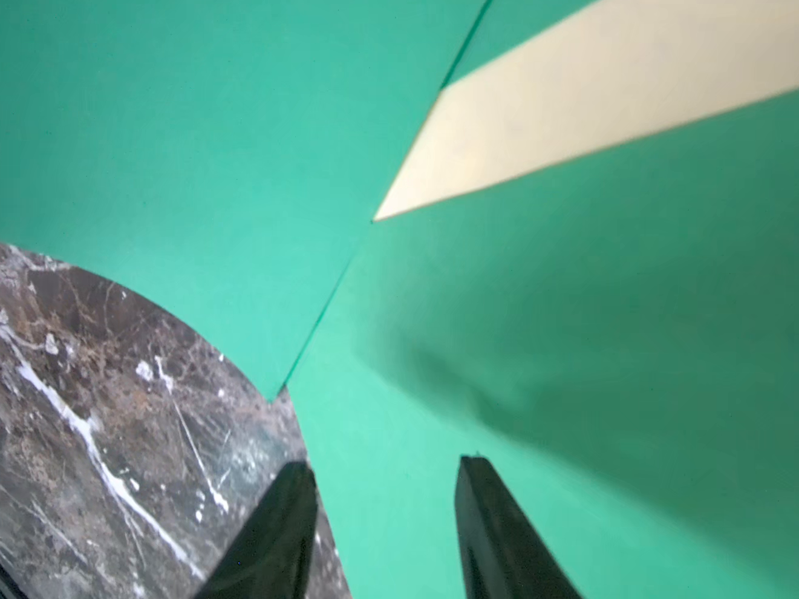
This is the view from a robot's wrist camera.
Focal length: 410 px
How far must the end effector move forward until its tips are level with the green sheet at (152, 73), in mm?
That'd be 70 millimeters.

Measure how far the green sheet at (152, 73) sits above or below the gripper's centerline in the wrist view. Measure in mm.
About 77 millimeters up.

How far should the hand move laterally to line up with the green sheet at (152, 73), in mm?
Roughly 72 millimeters to the left.

